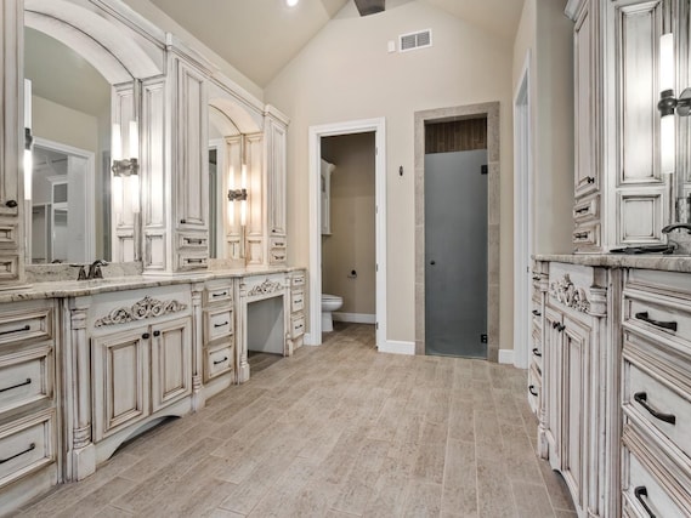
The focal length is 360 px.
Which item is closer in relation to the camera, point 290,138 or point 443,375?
point 443,375

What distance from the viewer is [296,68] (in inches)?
154

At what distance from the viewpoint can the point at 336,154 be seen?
5.17 metres

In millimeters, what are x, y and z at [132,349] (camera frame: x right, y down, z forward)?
(-1126, 482, 1890)

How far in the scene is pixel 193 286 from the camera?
234 cm

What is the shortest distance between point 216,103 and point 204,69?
1.61 feet

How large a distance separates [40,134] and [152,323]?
4.15ft

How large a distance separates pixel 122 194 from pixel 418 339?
277 cm

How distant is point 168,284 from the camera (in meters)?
2.13

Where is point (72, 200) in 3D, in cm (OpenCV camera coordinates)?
(-168, -36, 220)

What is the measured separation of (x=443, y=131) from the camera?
401 centimetres

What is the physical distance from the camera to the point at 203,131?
2665 mm

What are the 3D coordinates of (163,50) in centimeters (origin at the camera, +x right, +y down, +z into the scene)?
(-122, -140, 239)

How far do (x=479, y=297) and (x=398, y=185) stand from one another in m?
1.35

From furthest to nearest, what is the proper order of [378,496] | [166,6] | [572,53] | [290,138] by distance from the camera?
[290,138]
[166,6]
[572,53]
[378,496]

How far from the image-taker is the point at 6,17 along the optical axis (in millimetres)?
1526

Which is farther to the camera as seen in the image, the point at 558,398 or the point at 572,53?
the point at 572,53

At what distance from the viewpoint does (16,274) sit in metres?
1.59

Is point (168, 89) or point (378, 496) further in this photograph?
point (168, 89)

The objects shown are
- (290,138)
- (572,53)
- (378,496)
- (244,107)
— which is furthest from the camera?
(290,138)

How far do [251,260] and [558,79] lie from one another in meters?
2.90

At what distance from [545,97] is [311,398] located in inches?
98.3

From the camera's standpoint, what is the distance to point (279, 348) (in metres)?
3.55
